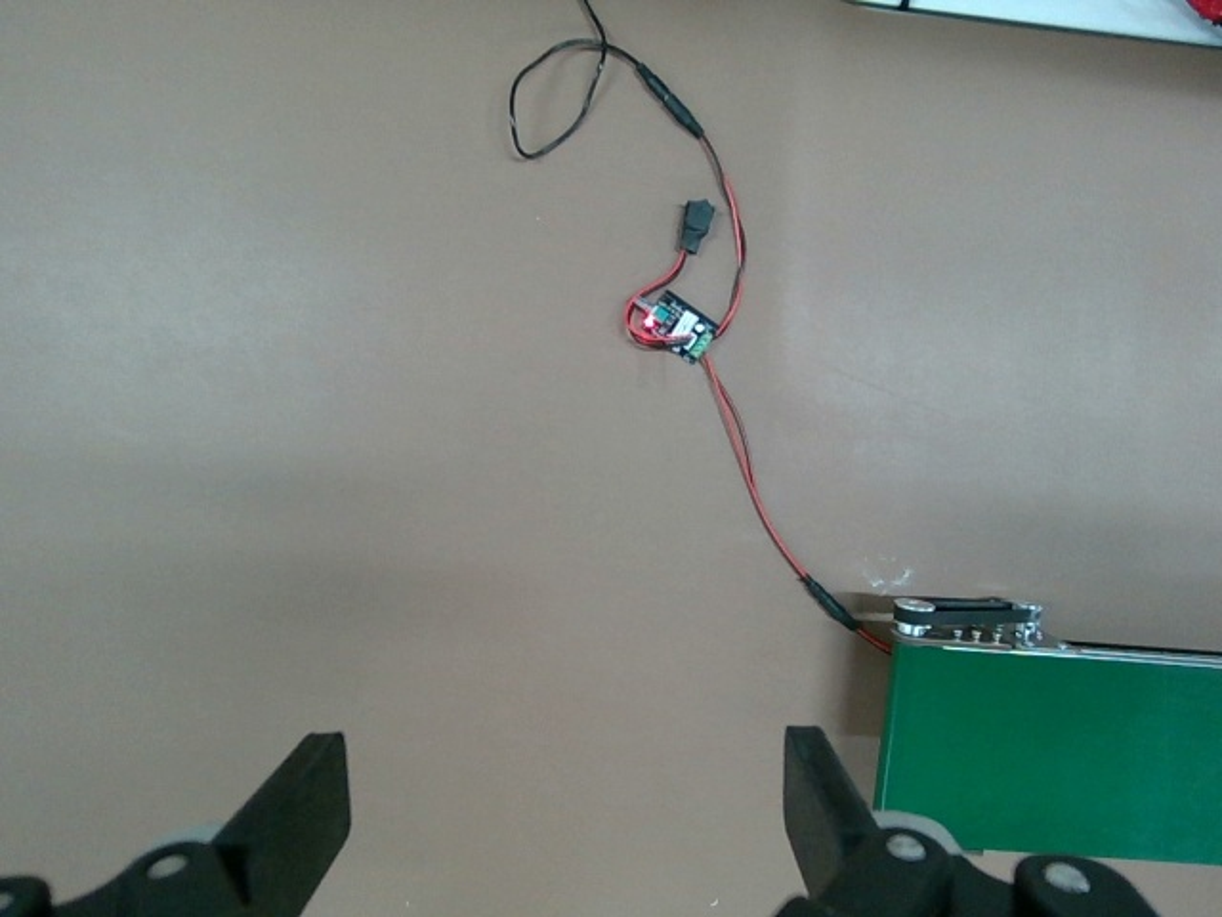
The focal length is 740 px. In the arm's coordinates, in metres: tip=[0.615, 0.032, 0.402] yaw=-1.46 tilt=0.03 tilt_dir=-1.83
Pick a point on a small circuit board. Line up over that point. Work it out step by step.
Small circuit board: pixel (673, 319)
Spot straight below the gripper: (591, 496)
Gap right in the picture: about 0.064 m
Gap up in the picture: about 0.132 m
Picture right, in the arm's axes = (cos(yaw), sin(yaw)) = (cos(-1.46), sin(-1.46)) = (0.111, -0.994)
Picture up, in the arm's axes = (-sin(yaw), cos(yaw)) = (0.994, 0.111)
Move = gap right * picture right + gap up * picture up = 0.064 * (0.111, -0.994) + 0.132 * (0.994, 0.111) = (0.138, -0.049) m
Goal = tip + move = (0.615, 0.032) + (0.138, -0.049) = (0.753, -0.017) m
Distance to move = sqrt(0.138^2 + (-0.049)^2) = 0.146 m
Lined up already (within 0.02 m)? 0.146 >= 0.02, so no
